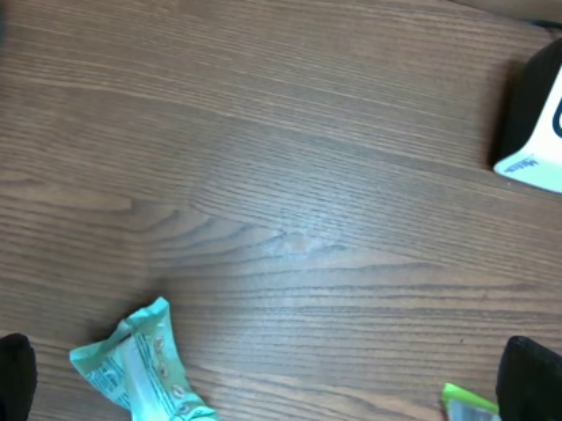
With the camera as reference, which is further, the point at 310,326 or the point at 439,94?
the point at 439,94

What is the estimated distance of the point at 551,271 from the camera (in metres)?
0.426

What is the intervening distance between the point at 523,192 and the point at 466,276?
0.332ft

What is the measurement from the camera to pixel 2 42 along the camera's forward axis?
0.357 meters

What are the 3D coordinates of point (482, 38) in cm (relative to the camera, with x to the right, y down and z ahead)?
(19.8, -16.9, 43.8)

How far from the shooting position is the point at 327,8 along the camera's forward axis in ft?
1.353

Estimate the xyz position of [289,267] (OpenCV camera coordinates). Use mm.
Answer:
(6, 49, 381)

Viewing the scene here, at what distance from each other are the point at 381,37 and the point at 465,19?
0.091 meters

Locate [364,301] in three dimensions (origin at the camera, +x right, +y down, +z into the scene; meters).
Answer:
(0.073, 0.080, 0.391)

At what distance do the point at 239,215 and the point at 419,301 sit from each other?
17.8cm

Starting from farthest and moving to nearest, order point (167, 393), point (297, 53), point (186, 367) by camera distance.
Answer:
point (297, 53) > point (186, 367) > point (167, 393)

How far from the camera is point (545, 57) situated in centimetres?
38.4

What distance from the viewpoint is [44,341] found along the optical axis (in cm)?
34.0

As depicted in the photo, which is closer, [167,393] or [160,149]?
[167,393]

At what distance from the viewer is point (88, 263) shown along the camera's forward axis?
13.88 inches

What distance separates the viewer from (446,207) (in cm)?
41.3

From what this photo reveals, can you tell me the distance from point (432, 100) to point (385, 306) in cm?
19.8

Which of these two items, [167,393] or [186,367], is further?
[186,367]

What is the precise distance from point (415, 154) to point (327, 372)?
21.1 cm

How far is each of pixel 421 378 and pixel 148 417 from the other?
0.266 metres

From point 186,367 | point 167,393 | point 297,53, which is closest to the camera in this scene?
point 167,393

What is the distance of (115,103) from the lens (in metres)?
0.369

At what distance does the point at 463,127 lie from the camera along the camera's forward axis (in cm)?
42.5
